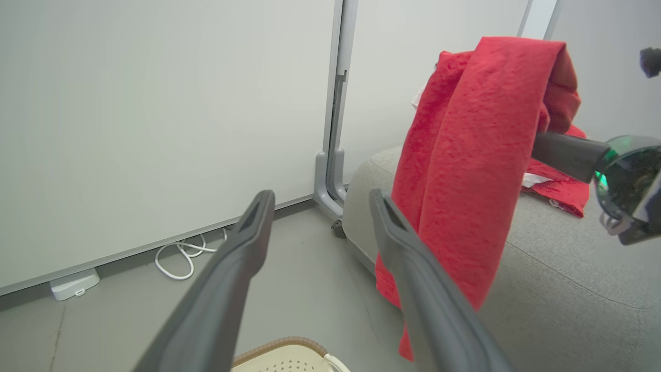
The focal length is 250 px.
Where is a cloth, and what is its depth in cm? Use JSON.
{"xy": [499, 96], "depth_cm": 15.9}
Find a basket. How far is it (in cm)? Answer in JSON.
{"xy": [292, 354], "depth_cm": 39.0}
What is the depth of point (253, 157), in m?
0.706
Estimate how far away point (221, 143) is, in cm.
63.6
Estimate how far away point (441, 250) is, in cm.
18.6
